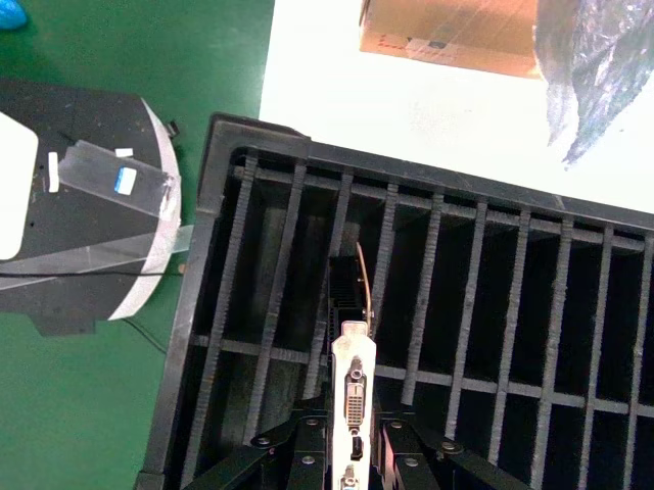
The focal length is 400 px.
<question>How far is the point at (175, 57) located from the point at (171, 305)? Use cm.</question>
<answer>About 70.0 cm</answer>
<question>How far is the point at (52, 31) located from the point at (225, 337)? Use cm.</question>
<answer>About 124.5 cm</answer>
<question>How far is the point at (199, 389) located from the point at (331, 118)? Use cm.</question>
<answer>About 32.2 cm</answer>
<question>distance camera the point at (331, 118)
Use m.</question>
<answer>About 0.465 m</answer>
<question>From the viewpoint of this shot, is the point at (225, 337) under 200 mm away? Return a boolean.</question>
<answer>False</answer>
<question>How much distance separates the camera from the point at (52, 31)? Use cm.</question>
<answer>About 109.8 cm</answer>
